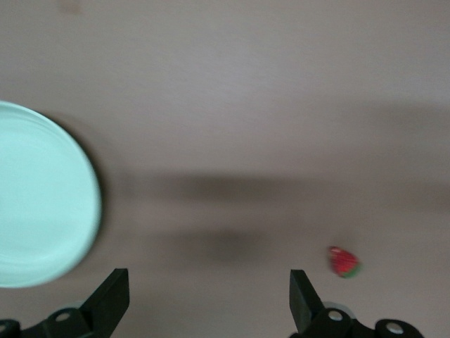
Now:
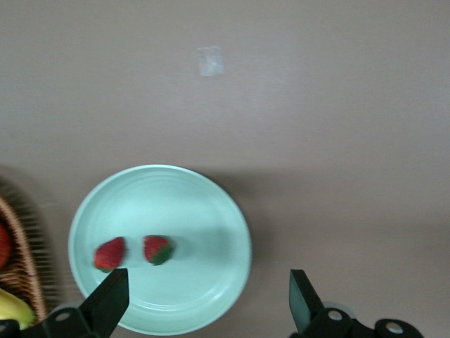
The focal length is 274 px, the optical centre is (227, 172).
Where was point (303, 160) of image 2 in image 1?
[168, 115]
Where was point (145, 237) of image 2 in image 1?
out of view
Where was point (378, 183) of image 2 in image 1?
[246, 146]
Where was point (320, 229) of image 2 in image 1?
[185, 190]
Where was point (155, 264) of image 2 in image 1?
out of view
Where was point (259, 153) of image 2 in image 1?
[122, 104]
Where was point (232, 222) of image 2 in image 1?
[87, 173]
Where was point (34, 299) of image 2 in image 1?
out of view
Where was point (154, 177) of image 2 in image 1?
[7, 120]
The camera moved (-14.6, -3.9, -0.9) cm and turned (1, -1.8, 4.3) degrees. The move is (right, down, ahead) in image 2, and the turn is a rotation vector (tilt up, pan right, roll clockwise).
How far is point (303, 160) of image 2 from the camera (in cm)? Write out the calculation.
Same point in image 1: (168, 115)
Lens distortion: small
With the camera's turn undone = (168, 115) rotated by (-1, 1.8, -4.3) degrees = (173, 125)
Disparity in x = 173 - 303 = -130 px
Pixels from centre = 173 - 227 = -54 px
Depth = (focal length · move right - pixels from centre · move ahead) / disparity = (274 · (-14.6) - (-54) · (-0.9)) / (-130) = (-4000.4 - 48.6) / (-130) = -4049 / (-130) = 31.1 cm
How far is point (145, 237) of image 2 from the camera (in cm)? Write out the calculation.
Same point in image 1: out of view, so can't triangulate
Depth by eye ≈ 31.3 cm
